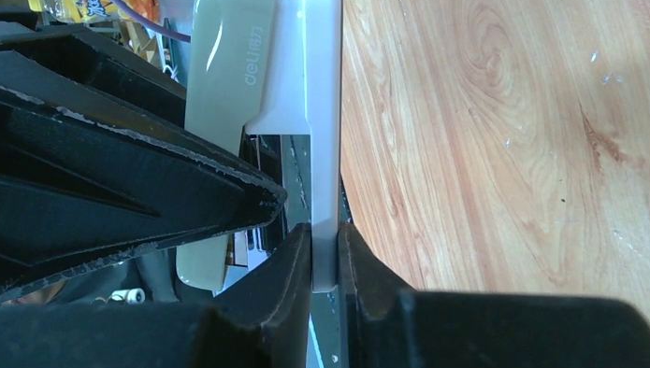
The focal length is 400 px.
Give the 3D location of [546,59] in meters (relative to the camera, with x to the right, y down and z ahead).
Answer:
(0.101, -0.057, 0.182)

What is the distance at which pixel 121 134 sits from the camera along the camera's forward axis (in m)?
0.096

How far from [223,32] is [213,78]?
12 millimetres

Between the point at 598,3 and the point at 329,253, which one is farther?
the point at 598,3

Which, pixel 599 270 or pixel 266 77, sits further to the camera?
pixel 599 270

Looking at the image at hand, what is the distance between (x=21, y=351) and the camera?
0.032 metres

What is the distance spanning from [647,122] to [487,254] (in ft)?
0.338

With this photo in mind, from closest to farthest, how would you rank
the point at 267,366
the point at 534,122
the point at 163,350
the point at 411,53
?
the point at 163,350 < the point at 267,366 < the point at 534,122 < the point at 411,53

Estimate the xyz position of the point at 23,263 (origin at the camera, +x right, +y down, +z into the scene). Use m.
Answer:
(-0.086, 0.023, 0.113)

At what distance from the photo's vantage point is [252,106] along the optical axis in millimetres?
108

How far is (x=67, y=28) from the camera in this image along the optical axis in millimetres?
132

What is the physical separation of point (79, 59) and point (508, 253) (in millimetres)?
215

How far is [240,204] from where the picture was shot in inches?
4.44

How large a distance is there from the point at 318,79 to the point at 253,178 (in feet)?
0.105

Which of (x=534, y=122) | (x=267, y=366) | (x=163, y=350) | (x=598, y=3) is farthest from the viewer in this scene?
(x=534, y=122)

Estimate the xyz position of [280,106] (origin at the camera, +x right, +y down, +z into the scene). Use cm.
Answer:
(-1.2, -2.1, 10.8)

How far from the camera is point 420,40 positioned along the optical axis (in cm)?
24.5

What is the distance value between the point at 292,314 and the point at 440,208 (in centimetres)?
18.9

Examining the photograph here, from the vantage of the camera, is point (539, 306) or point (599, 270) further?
point (599, 270)

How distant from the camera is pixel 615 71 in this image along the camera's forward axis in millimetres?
160

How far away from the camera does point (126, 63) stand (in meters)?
0.135

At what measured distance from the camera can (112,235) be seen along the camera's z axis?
11.2 centimetres

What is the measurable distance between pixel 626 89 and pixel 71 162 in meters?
0.195
